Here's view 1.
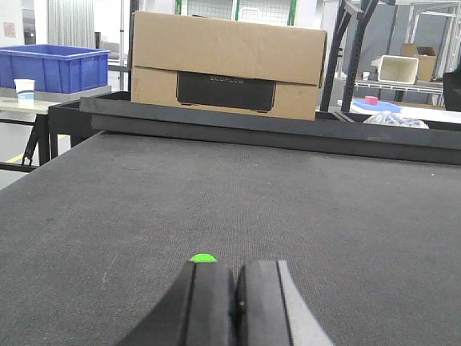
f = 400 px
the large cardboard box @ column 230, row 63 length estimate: 0.468 m
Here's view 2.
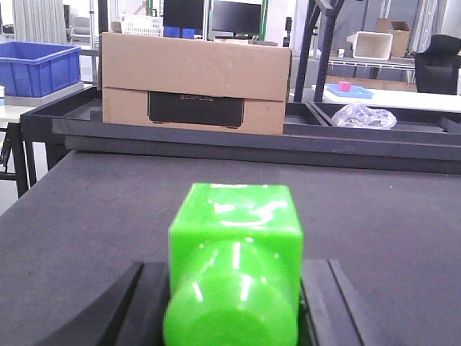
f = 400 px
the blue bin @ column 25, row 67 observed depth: 1.435 m
